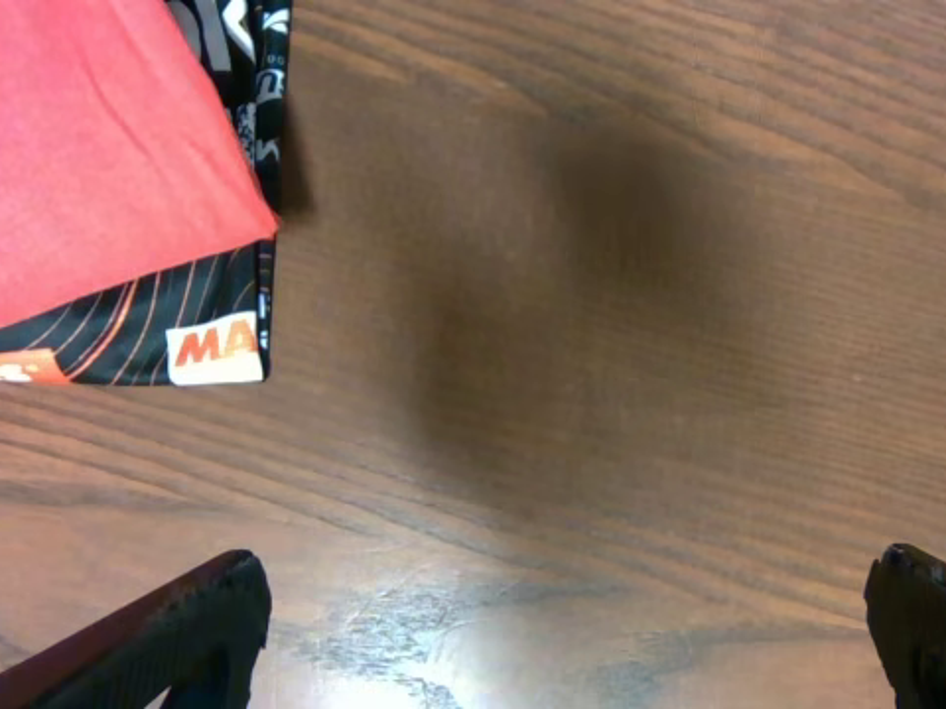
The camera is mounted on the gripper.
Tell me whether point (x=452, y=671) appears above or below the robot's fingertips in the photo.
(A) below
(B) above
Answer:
(A) below
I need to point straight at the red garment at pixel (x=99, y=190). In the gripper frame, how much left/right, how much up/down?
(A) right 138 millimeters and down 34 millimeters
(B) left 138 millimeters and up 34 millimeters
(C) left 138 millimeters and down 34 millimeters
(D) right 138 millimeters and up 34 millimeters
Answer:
(B) left 138 millimeters and up 34 millimeters
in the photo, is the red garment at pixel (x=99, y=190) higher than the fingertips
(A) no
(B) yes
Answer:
(B) yes
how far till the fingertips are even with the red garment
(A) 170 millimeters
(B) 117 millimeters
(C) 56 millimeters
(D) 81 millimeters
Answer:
(B) 117 millimeters
